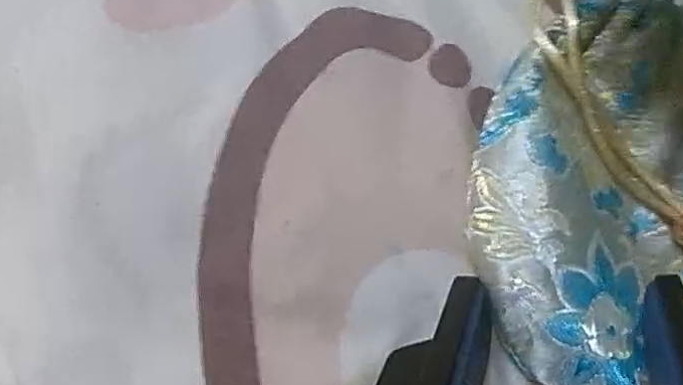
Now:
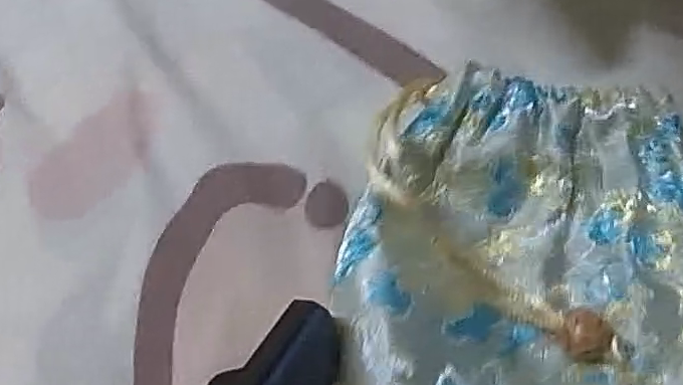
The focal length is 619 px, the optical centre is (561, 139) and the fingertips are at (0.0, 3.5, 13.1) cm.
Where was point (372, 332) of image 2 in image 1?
[528, 188]
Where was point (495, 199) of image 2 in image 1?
[630, 94]
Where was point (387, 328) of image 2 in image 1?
[545, 187]
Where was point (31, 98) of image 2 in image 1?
out of view
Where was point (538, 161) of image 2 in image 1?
[669, 69]
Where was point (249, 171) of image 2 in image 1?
[373, 18]
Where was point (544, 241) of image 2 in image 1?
[665, 142]
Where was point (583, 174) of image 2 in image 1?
out of view
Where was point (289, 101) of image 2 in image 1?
out of view
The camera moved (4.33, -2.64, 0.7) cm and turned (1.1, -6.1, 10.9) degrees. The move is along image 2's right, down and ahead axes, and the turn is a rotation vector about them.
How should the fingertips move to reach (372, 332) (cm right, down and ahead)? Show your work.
Same point in image 1: (528, 188)
Lens distortion: large, but it mostly cancels out here
Without the rotation = (528, 188) rotated by (-1.1, 6.1, -10.9) degrees = (605, 199)
Shift in x = 605 − 372 = 233 px
Pixels from centre = 605 − 561 = 44 px
Depth = (focal length × move right − pixels from centre × move ahead) ÷ shift = (619 × 4.33 − 44 × 0.7) ÷ 233 = (2680.27 − 30.8) ÷ 233 = 2649.47 ÷ 233 = 11.4 cm
Right of the camera ≈ -3.7 cm
Down from the camera ≈ 3.8 cm
From the fingertips = (right, down, depth) − fingertips = (-3.7, 3.8, 11.4) − (0.0, 3.5, 13.1) = (-3.7, 0.3, -1.7) cm
Would the fingertips close on that exact spot? maybe
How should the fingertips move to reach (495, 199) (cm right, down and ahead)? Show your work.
Same point in image 1: (630, 94)
Lens distortion: small
Without the rotation = (630, 94) rotated by (-1.1, 6.1, -10.9) degrees = (688, 86)
Shift in x = 688 − 495 = 193 px
Pixels from centre = 688 − 561 = 127 px
Depth = (focal length × move right − pixels from centre × move ahead) ÷ shift = (619 × 4.33 − 127 × 0.7) ÷ 193 = (2680.27 − 88.9) ÷ 193 = 2591.37 ÷ 193 = 13.4 cm
Right of the camera = (x − centre x) × depth ÷ focal length = (495 − 561) × 13.4 ÷ 619 = -1.4 cm
Down from the camera = (y − centre y) × depth ÷ focal length = (199 − 139) × 13.4 ÷ 619 = 1.3 cm
From the fingertips = (right, down, depth) − fingertips = (-1.4, 1.3, 13.4) − (0.0, 3.5, 13.1) = (-1.4, -2.2, 0.3) cm
Would the fingertips close on that exact spot? no
